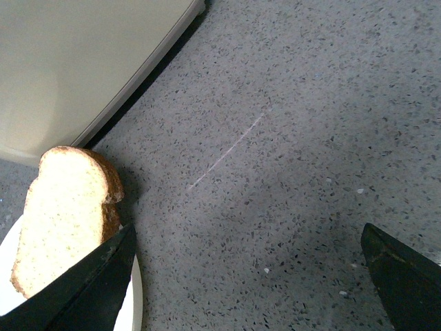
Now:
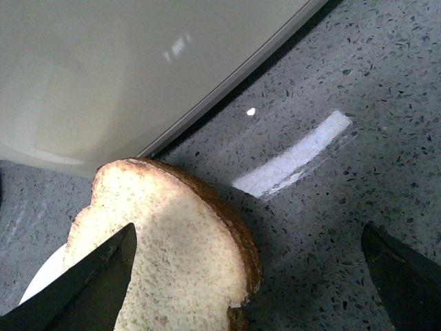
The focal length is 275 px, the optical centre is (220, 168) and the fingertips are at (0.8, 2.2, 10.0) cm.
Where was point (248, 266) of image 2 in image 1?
[110, 182]
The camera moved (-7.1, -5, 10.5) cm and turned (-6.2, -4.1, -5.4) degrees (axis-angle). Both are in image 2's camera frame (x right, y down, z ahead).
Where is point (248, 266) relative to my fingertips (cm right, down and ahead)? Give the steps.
Match in image 1: (110, 182)
Lens distortion: small
Without the rotation = (110, 182) rotated by (6.2, 4.1, 5.4) degrees = (133, 143)
Shift in y = 143 − 266 = -123 px
Pixels from centre = 143 − 168 = -25 px
Depth = (focal length × move down − pixels from centre × move ahead) / shift = (275 × (-5) − (-25) × 10.5) / (-123) = (-1375 − (-262.5)) / (-123) = -1112.5 / (-123) = 9.0 cm
Right of the camera = (x − centre x) × depth / focal length = (248 − 220) × 9.0 / 275 = 0.9 cm
Down from the camera = (y − centre y) × depth / focal length = (266 − 168) × 9.0 / 275 = 3.2 cm
From the fingertips = (right, down, depth) − fingertips = (0.9, 3.2, 9.0) − (0.8, 2.2, 10.0) = (0.1, 1.0, -1.0) cm
Between the fingers? yes
